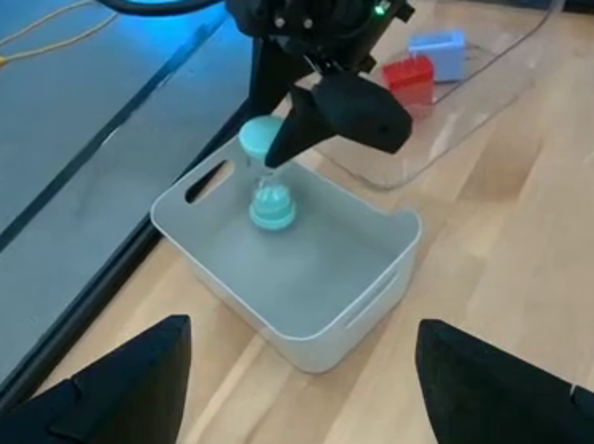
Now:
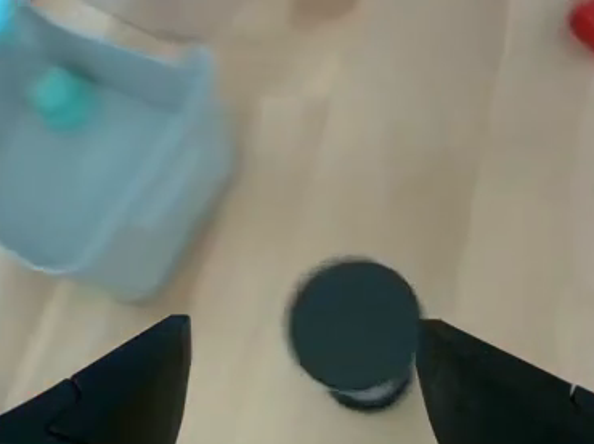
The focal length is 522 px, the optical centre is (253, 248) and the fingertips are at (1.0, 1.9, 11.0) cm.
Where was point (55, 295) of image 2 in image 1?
[247, 351]
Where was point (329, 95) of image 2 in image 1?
[486, 258]
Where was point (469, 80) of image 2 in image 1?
out of view
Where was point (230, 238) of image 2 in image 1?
[392, 343]
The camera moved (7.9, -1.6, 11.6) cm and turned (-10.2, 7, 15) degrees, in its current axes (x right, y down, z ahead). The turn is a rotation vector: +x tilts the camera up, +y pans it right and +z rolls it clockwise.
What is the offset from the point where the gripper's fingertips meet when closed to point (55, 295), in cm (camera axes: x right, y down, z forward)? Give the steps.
In image 1: (247, 351)
Lens distortion: small
With the camera's turn undone = (247, 351) rotated by (10.2, -7, -15) degrees = (199, 264)
Parallax in x = 199 - 55 = 144 px
Pixels from centre = 199 - 253 = -54 px
Depth = (focal length × move right - pixels from centre × move ahead) / parallax = (522 × 7.9 - (-54) × 11.6) / 144 = (4123.8 - (-626.4)) / 144 = 4750.2 / 144 = 33.0 cm
Right of the camera = (x - centre x) × depth / focal length = (55 - 253) × 33.0 / 522 = -12.5 cm
Down from the camera = (y - centre y) × depth / focal length = (295 - 248) × 33.0 / 522 = 3.0 cm
Offset = (right, down, depth) - fingertips = (-12.5, 3.0, 33.0) - (1.0, 1.9, 11.0) = (-13.5, 1.1, 22.0) cm
Is that point where the fingertips would close? no
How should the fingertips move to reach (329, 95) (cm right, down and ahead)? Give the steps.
In image 1: (486, 258)
Lens distortion: small
With the camera's turn undone = (486, 258) rotated by (10.2, -7, -15) degrees = (401, 115)
Parallax in x = 401 - 329 = 72 px
Pixels from centre = 401 - 253 = 148 px
Depth = (focal length × move right - pixels from centre × move ahead) / parallax = (522 × 7.9 - 148 × 11.6) / 72 = (4123.8 - 1716.8) / 72 = 2407 / 72 = 33.4 cm
Right of the camera = (x - centre x) × depth / focal length = (329 - 253) × 33.4 / 522 = 4.9 cm
Down from the camera = (y - centre y) × depth / focal length = (95 - 248) × 33.4 / 522 = -9.8 cm
Offset = (right, down, depth) - fingertips = (4.9, -9.8, 33.4) - (1.0, 1.9, 11.0) = (3.9, -11.7, 22.4) cm
Is that point where the fingertips would close? no
